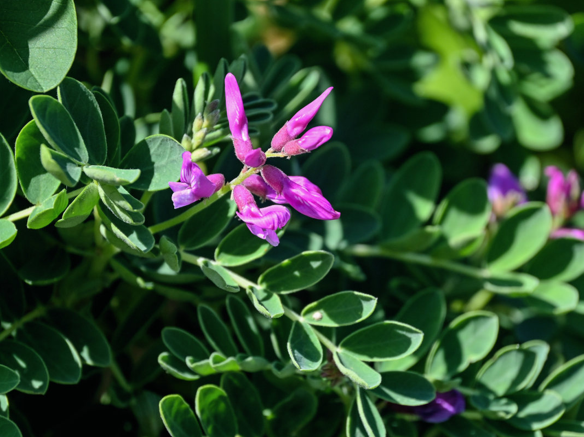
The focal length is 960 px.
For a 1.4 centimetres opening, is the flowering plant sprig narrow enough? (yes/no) No.
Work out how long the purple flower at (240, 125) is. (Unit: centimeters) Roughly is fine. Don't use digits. Two centimetres.
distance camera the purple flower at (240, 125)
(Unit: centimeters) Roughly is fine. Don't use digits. Nineteen centimetres.
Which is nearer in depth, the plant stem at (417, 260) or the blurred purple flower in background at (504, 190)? The plant stem.
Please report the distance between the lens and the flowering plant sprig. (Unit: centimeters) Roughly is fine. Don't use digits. Nineteen centimetres.
